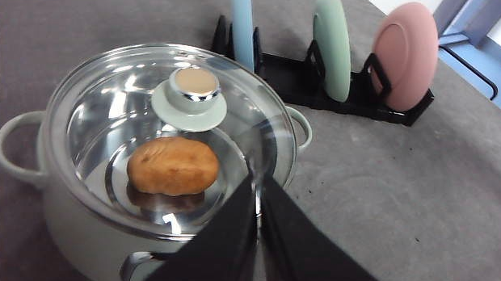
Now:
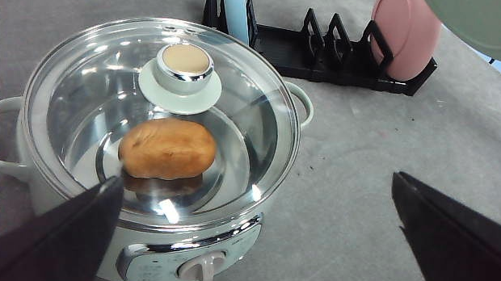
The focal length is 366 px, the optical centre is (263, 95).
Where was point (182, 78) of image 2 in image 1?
[191, 98]
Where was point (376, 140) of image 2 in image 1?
[374, 167]
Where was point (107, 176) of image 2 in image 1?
[115, 189]
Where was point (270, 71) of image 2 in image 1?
[272, 96]
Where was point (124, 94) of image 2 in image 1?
[136, 114]
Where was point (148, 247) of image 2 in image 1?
[152, 255]
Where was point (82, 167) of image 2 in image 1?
[93, 179]
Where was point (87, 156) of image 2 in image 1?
[98, 169]
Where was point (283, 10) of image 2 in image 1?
[288, 41]
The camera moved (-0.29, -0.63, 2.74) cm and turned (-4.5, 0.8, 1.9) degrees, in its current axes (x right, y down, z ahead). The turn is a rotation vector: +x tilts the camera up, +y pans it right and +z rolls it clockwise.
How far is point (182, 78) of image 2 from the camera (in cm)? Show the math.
Match in image 1: (191, 98)
Lens distortion: small
Corrected for the turn = (191, 98) rotated by (4.5, -0.8, -1.9) degrees = (185, 72)
Disparity in y = 72 - 78 = -6 px, too small to triangulate
Depth by eye ≈ 29.3 cm
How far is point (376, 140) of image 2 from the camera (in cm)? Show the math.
Match in image 1: (374, 167)
Lens distortion: small
Corrected for the turn = (374, 167) rotated by (4.5, -0.8, -1.9) degrees = (369, 134)
Disparity in x = 369 - 376 = -7 px, too small to triangulate
Depth by eye ≈ 59.3 cm
